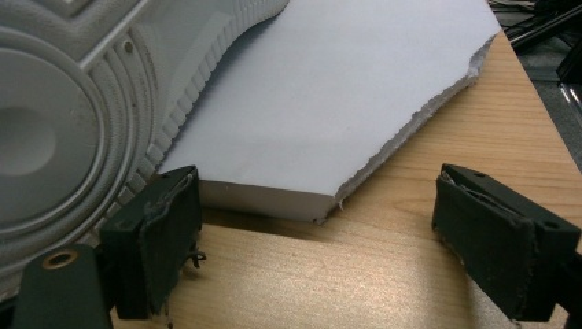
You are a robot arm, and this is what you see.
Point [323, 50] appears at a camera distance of 143mm.
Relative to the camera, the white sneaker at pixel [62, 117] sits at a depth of 63mm.
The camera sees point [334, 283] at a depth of 93mm.
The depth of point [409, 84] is 122mm.
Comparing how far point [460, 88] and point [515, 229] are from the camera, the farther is point [460, 88].
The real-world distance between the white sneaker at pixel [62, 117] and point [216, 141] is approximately 51mm.
